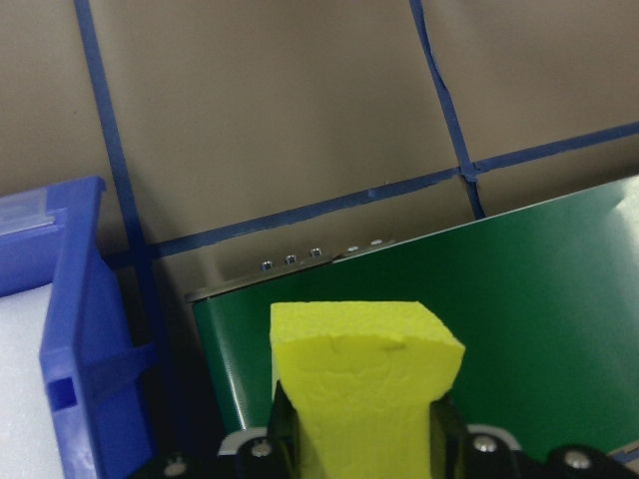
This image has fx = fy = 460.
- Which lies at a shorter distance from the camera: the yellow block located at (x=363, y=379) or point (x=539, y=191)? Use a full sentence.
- Of the yellow block located at (x=363, y=379) and point (x=539, y=191), nearest the camera position is the yellow block located at (x=363, y=379).
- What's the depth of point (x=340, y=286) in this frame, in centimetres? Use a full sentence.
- The camera sees point (x=340, y=286) at a depth of 25.3 cm.
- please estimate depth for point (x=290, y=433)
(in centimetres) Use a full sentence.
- The distance from the camera to point (x=290, y=433) is 12.3 cm.
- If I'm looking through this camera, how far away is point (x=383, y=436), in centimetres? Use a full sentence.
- Point (x=383, y=436) appears at a camera distance of 13.4 cm.
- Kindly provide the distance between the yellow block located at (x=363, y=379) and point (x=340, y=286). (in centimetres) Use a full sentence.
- The distance from the yellow block located at (x=363, y=379) to point (x=340, y=286) is 12.3 cm.
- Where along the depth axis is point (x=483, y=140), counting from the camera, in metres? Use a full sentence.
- Point (x=483, y=140) has a depth from the camera of 0.355 m.
